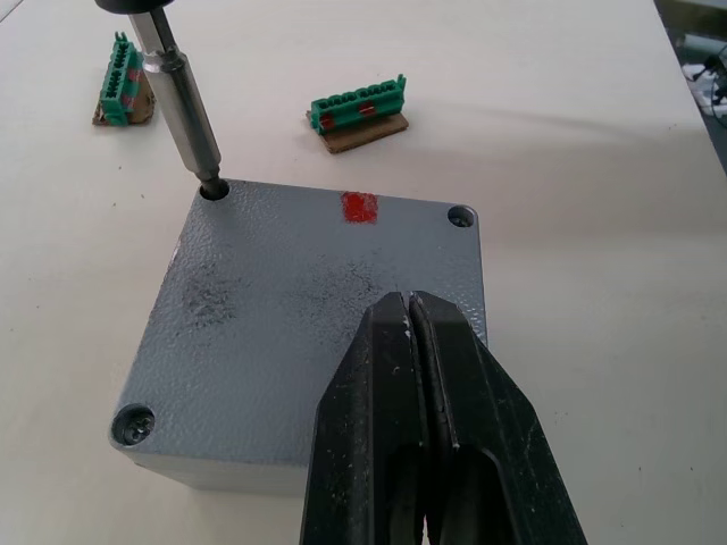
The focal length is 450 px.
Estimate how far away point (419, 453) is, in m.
0.06
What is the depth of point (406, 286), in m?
0.09
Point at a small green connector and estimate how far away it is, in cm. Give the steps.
Pixel: (375, 101)
Edge pixels: (311, 120), (403, 92)
Span in the image = √((403 − 311)² + (120 − 92)²) = 96 px
True span ≈ 4.2 cm
Depth = focal length × true span ÷ span in the image = 450 × 4.2 ÷ 96 = 19.7 cm
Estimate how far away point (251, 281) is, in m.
0.10
